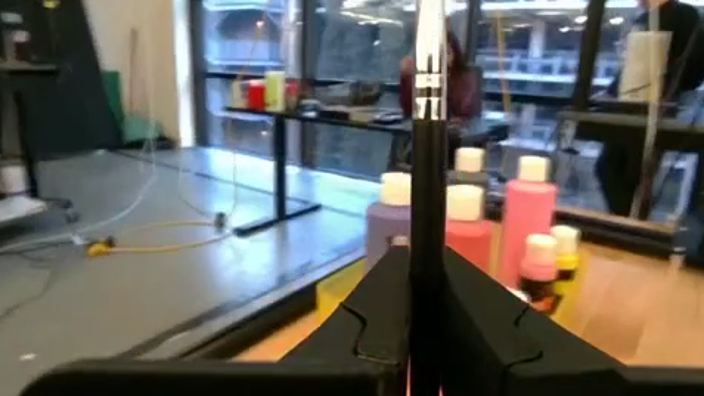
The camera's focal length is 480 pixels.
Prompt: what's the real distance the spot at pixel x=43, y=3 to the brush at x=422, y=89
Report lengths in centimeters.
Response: 336.3 centimeters.

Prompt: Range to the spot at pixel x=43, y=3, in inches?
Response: 107.6 inches.

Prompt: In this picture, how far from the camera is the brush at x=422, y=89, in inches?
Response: 3.3 inches.

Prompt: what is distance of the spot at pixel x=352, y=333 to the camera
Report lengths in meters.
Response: 0.066 meters.

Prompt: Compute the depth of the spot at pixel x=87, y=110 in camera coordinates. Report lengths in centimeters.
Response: 470.6 centimeters.

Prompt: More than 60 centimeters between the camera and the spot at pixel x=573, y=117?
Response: Yes.

